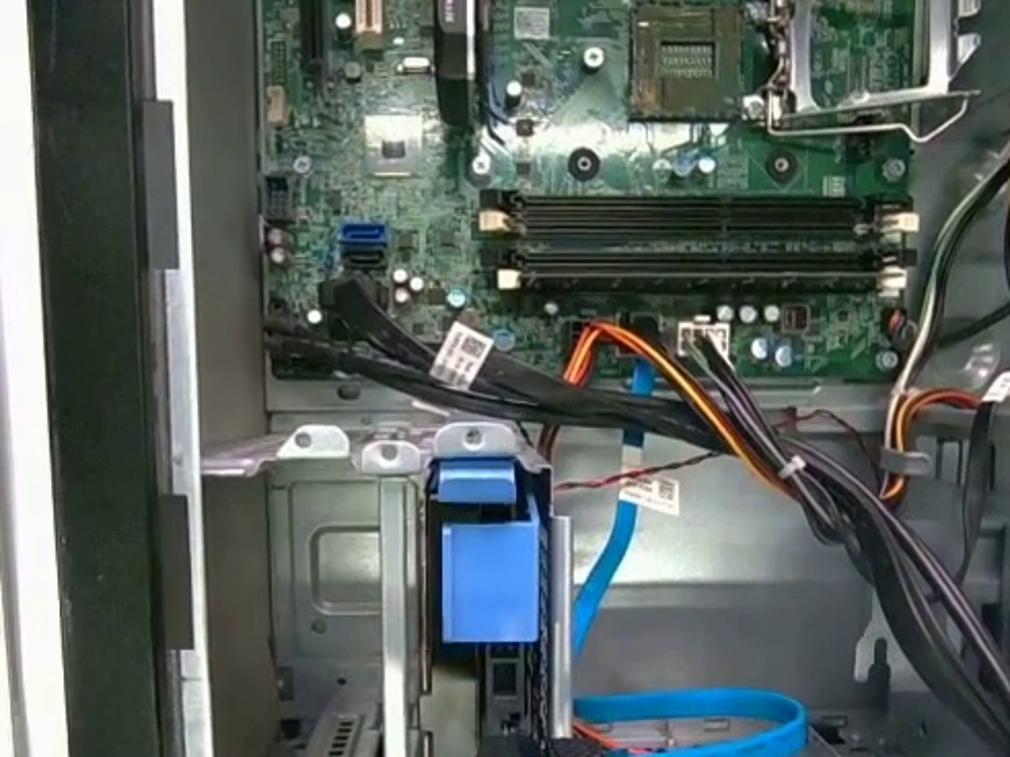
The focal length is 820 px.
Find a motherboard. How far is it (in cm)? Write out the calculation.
Pixel: (531, 142)
Endpoints: (262, 170), (910, 170)
Size in the image = 910 - 262 = 648 px
True size ~ 24.3 cm
Depth = focal length * true size / size in the image = 820 * 24.3 / 648 = 30.8 cm
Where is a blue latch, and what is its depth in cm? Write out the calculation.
Pixel: (494, 533)
Endpoints: (489, 459), (489, 642)
Size in the image = 642 - 459 = 183 px
True size ~ 4.0 cm
Depth = focal length * true size / size in the image = 820 * 4.0 / 183 = 17.9 cm
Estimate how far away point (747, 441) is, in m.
0.263
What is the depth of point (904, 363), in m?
0.312
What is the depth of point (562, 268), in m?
0.298
